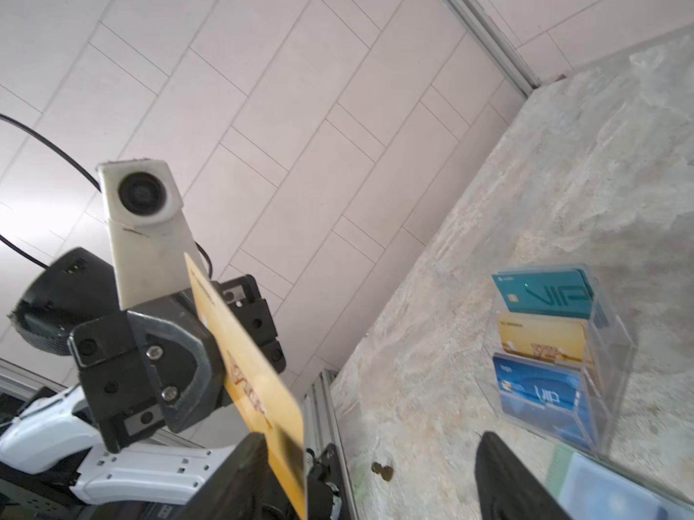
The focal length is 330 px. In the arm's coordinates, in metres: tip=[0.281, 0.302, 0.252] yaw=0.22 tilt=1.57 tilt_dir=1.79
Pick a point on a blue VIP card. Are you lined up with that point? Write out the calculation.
Blue VIP card: at (536, 293)
Where the gripper would land, going straight down: (361, 452)
Gap right in the image ≈ 0.049 m
Gap up in the image ≈ 0.197 m
Image right, in the arm's axes = (cos(yaw), sin(yaw)) = (cos(0.22), sin(0.22)) = (0.976, 0.218)
Image up, in the arm's axes = (-sin(yaw), cos(yaw)) = (-0.218, 0.976)
Move = gap right · image right + gap up · image up = 0.049 · (0.976, 0.218) + 0.197 · (-0.218, 0.976) = (0.005, 0.203) m
New position = tip + move = (0.281, 0.302) + (0.005, 0.203) = (0.286, 0.505) m
Distance to move = √(0.005² + 0.203²) = 0.203 m
Lined up (within 0.02 m)? 0.203 ≥ 0.02, so no
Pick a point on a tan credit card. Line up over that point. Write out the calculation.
Tan credit card: at (542, 337)
Where the gripper would land, going straight down: (361, 452)
Gap right in the image ≈ 0.030 m
Gap up in the image ≈ 0.165 m
Image right, in the arm's axes = (cos(yaw), sin(yaw)) = (cos(0.22), sin(0.22)) = (0.976, 0.218)
Image up, in the arm's axes = (-sin(yaw), cos(yaw)) = (-0.218, 0.976)
Move = gap right · image right + gap up · image up = 0.030 · (0.976, 0.218) + 0.165 · (-0.218, 0.976) = (-0.007, 0.168) m
New position = tip + move = (0.281, 0.302) + (-0.007, 0.168) = (0.274, 0.470) m
Distance to move = √((-0.007)² + 0.168²) = 0.168 m
Lined up to begin with (within 0.02 m)? 0.168 ≥ 0.02, so no
